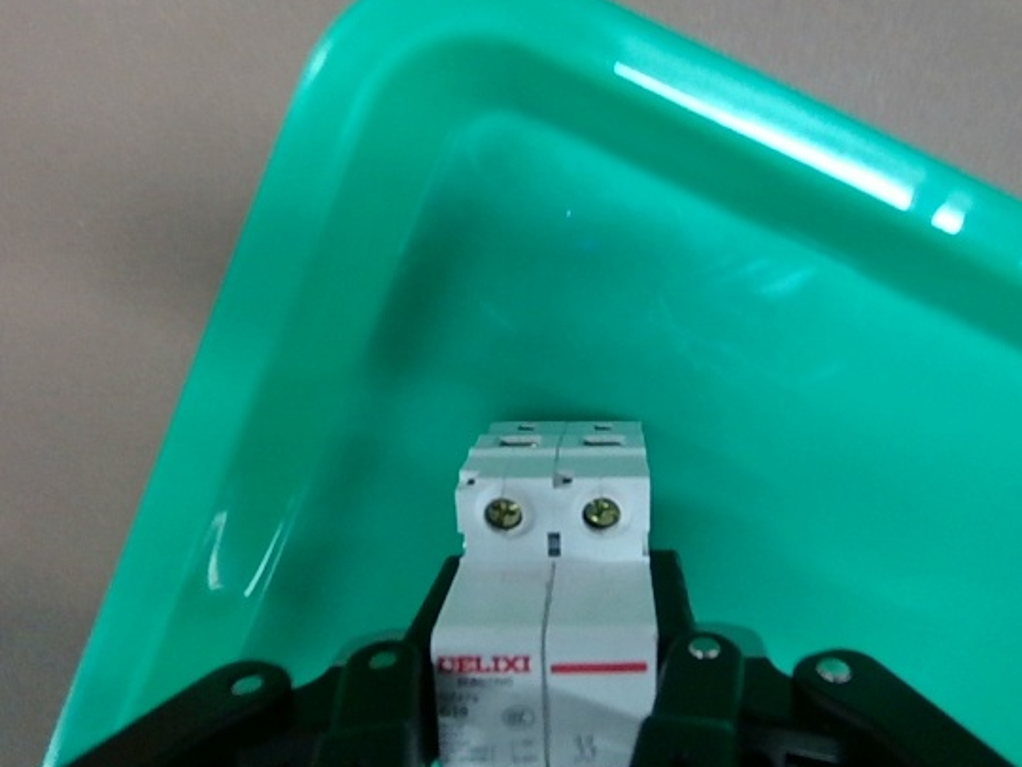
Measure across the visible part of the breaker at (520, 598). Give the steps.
Physical size ≈ 3.5 cm
Endpoints: (446, 598), (652, 598)
Size in the image = 652 − 446 = 206 px
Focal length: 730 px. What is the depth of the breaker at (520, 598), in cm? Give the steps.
Depth = focal length × physical size ÷ size in the image = 730 × 3.5 ÷ 206 = 12.4 cm
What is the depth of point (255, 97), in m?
0.17
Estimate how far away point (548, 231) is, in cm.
16.8
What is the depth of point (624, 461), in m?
0.14
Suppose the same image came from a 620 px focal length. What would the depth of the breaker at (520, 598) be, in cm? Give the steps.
Depth = focal length × physical size ÷ size in the image = 620 × 3.5 ÷ 206 = 10.5 cm
